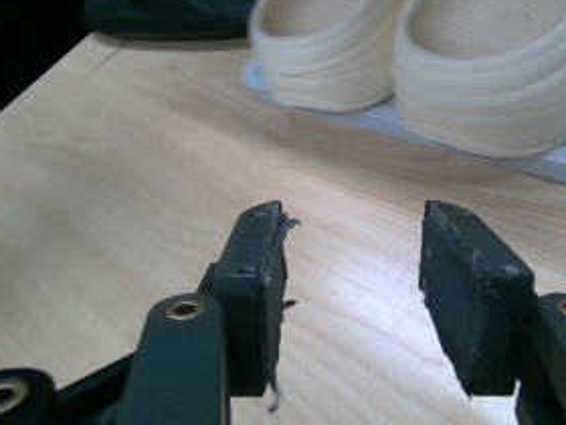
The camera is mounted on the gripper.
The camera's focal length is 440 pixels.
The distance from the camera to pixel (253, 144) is 28cm.
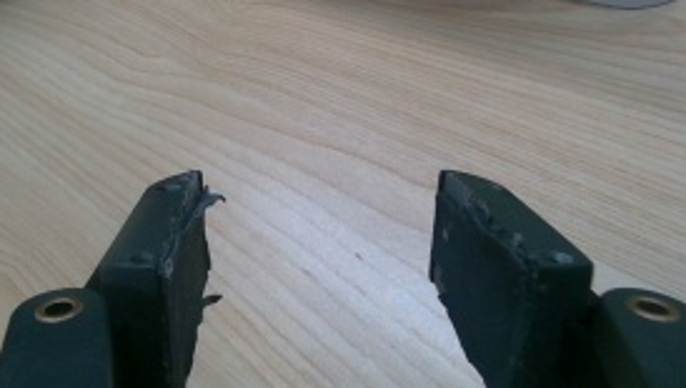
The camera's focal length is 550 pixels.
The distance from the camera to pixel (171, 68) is 25cm.
